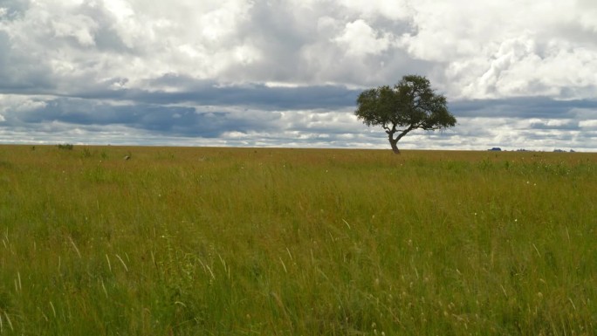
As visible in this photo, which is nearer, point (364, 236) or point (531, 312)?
point (531, 312)

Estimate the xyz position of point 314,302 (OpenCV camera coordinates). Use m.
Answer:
(0.12, 1.03, 3.40)

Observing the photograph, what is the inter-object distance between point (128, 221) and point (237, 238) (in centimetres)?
193

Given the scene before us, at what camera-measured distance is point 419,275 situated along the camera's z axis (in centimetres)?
400

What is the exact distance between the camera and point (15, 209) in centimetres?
711

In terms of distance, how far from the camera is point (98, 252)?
16.1ft

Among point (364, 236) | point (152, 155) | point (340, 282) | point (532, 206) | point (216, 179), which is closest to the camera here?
point (340, 282)

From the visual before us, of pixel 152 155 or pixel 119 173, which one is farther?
pixel 152 155

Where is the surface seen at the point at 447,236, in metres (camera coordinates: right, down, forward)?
(1.77, 0.82, 5.29)

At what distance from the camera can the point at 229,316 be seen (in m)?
3.26

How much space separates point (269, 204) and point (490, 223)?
333 cm

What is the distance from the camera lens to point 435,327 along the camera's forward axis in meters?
3.01

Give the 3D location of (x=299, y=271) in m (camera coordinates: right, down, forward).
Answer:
(0.01, 0.94, 4.00)

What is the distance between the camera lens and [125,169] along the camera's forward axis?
1311 cm

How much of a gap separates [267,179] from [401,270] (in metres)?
6.51

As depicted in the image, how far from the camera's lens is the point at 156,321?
10.2ft

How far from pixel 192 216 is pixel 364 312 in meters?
3.95

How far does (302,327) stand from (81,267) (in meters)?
2.51

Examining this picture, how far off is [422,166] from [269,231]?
40.0 feet

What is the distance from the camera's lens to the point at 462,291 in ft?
11.8

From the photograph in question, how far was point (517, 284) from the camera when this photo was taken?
3.77 m

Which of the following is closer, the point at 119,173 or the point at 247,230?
the point at 247,230

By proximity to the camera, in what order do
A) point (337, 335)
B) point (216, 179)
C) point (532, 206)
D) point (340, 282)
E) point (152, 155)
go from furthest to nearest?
point (152, 155) > point (216, 179) > point (532, 206) > point (340, 282) > point (337, 335)
